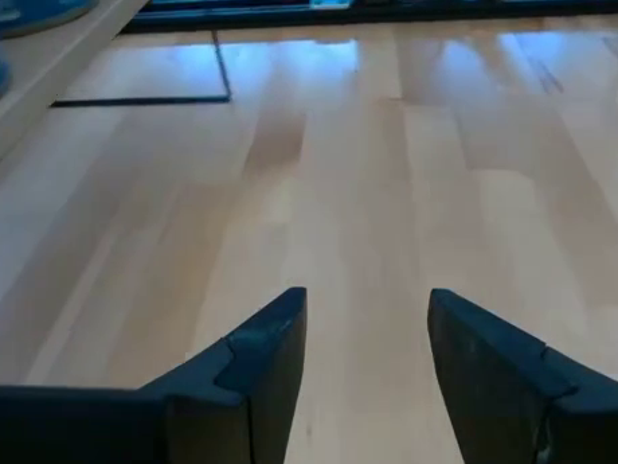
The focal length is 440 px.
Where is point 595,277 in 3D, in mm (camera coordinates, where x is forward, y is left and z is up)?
(258, -177, -28)

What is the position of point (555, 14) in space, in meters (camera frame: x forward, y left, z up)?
(0.510, -0.299, 0.263)

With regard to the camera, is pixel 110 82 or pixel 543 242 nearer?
pixel 543 242

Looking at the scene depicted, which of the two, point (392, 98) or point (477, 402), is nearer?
point (477, 402)

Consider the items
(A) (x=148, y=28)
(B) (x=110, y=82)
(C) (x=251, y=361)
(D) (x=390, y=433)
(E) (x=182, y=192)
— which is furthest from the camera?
(A) (x=148, y=28)

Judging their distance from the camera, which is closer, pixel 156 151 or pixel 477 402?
pixel 477 402

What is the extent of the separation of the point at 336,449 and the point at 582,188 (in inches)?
10.01

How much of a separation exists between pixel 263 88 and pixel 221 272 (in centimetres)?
23.5

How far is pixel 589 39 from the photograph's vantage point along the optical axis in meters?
0.465

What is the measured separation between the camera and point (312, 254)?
0.957ft

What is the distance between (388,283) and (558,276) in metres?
0.105

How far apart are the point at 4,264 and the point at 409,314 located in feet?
0.913

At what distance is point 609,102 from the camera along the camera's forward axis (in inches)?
15.02

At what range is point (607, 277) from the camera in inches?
10.11

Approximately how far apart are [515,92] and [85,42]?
14.20 inches

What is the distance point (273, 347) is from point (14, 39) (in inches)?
9.20

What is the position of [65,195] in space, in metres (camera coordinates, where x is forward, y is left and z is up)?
(0.358, 0.196, 0.029)

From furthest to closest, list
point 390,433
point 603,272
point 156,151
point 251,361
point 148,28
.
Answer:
point 148,28, point 156,151, point 603,272, point 390,433, point 251,361

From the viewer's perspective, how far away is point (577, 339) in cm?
23.2

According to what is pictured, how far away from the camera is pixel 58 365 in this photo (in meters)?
0.253

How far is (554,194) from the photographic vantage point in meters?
0.308

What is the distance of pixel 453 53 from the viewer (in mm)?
466

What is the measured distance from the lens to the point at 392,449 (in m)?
0.204
